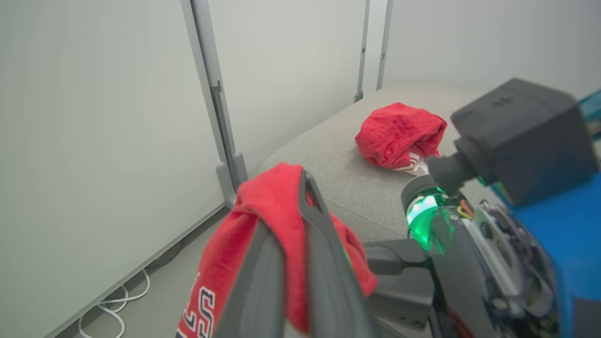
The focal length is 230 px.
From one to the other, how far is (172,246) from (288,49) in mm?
823

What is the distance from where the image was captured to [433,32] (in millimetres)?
1139

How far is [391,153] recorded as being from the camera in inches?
17.63

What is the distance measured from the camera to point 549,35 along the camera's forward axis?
2.893ft

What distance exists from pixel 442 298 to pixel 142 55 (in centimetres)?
67.7

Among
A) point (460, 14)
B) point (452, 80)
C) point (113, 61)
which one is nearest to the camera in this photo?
point (113, 61)

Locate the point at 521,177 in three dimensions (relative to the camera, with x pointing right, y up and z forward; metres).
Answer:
(0.066, -0.005, 0.067)

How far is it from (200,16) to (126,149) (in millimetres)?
397

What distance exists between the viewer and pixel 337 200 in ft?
1.504

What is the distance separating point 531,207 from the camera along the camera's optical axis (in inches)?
2.80

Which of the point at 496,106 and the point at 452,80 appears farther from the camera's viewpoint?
the point at 452,80

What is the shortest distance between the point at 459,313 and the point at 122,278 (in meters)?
0.812

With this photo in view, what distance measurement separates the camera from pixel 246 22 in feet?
2.342

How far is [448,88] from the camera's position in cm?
109.3

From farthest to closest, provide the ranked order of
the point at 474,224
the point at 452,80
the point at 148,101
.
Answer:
the point at 452,80
the point at 148,101
the point at 474,224

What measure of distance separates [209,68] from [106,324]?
0.763m

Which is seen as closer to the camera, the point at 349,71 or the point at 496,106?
the point at 496,106

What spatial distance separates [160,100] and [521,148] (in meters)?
0.687

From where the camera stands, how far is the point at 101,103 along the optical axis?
18.93 inches

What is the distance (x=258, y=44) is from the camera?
776 millimetres

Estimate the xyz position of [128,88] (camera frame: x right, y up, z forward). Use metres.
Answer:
(-0.398, 0.170, 0.515)

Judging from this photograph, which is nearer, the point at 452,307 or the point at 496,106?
the point at 496,106

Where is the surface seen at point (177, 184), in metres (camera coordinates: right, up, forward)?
(-0.372, -0.067, 0.684)
